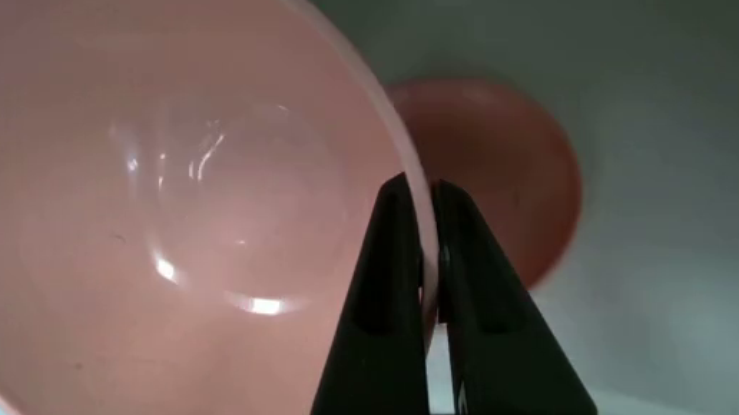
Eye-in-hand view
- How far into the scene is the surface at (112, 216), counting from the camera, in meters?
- approx. 0.175 meters
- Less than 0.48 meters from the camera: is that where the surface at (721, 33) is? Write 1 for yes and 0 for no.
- 1
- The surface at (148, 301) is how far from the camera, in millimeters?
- approx. 176 millimeters
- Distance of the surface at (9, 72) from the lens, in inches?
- approx. 5.6 inches
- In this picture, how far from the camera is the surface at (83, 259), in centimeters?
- approx. 17.0 centimeters
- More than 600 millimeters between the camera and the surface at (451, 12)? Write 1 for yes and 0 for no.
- 0
